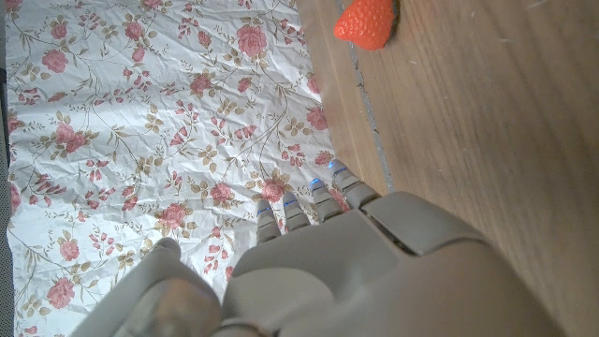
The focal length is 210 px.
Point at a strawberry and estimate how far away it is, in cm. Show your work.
Position in the image: (365, 22)
Opposite edges: (335, 25), (392, 25)
Apparent size = 392 - 335 = 57 px
Actual size ≈ 4.7 cm
Distance from the camera = focal length × actual size / apparent size = 210 × 4.7 / 57 = 17.3 cm
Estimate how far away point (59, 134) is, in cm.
56.0
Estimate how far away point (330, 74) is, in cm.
40.4
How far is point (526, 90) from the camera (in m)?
0.10
